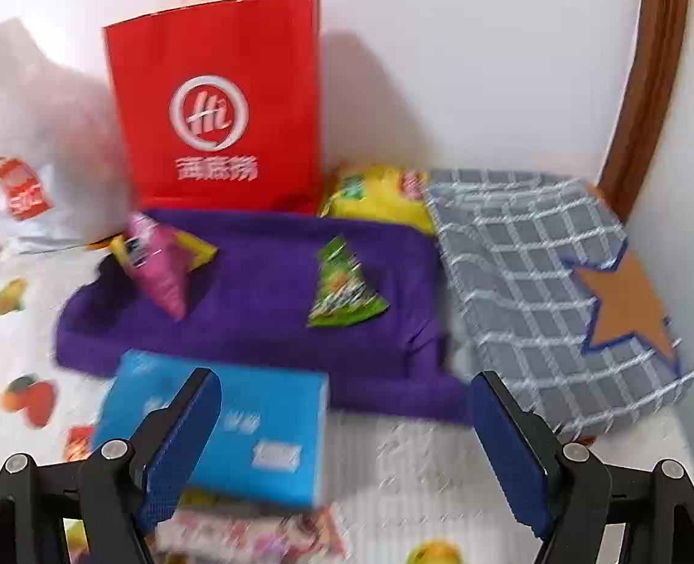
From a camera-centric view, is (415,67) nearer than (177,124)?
No

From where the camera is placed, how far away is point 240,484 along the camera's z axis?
18.8 centimetres

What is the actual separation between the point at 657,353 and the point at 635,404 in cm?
6.9

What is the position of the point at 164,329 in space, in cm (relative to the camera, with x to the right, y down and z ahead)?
(-17.6, 4.6, 32.8)

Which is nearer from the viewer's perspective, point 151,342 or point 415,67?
point 151,342

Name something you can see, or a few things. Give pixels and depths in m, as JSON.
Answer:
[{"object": "blue box", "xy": [240, 426], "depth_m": 0.210}]

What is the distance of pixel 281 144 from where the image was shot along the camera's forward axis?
1.190ft

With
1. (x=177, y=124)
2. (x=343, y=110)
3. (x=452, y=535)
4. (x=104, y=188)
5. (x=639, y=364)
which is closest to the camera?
(x=452, y=535)

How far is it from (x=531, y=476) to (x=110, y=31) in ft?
1.486

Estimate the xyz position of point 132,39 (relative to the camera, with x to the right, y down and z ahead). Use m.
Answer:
(-0.216, -0.243, 0.271)

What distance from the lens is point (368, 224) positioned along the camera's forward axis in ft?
1.348

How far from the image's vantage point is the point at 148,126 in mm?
346

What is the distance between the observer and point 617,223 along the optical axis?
390 mm

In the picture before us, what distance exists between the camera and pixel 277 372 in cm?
24.2

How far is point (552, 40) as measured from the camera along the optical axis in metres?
0.372

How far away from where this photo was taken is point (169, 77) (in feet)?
1.012

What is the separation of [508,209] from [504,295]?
14.2 cm

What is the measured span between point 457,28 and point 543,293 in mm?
338
